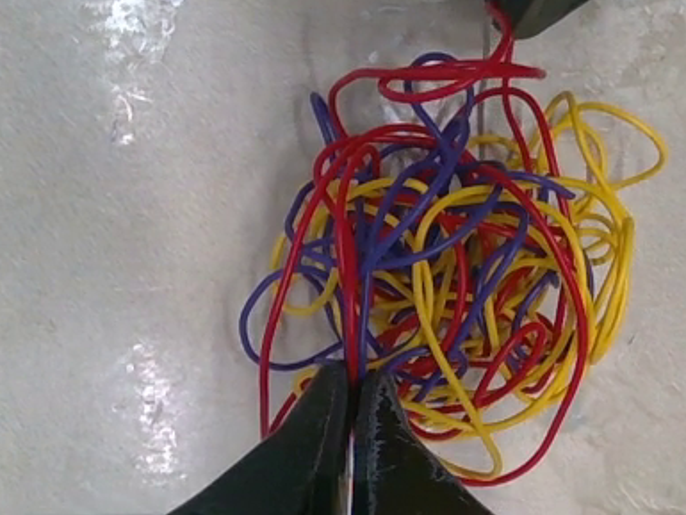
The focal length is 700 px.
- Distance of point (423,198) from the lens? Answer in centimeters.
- 14.8 centimeters
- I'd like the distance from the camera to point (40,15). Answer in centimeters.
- 16.9 centimeters
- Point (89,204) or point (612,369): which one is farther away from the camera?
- point (612,369)
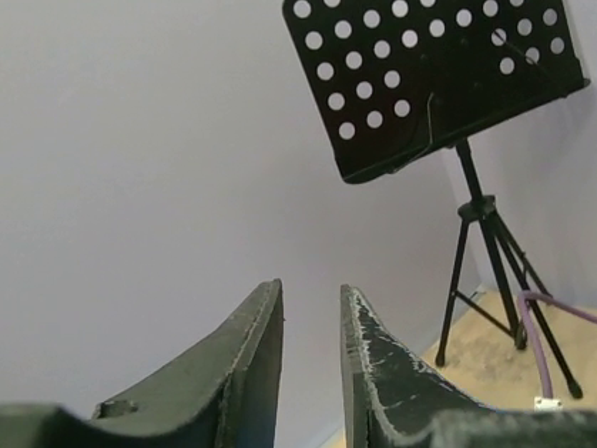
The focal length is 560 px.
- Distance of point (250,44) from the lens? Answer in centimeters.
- 88.8 centimeters
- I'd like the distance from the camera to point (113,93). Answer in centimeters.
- 77.5 centimeters
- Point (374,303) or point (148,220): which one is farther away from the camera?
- point (374,303)
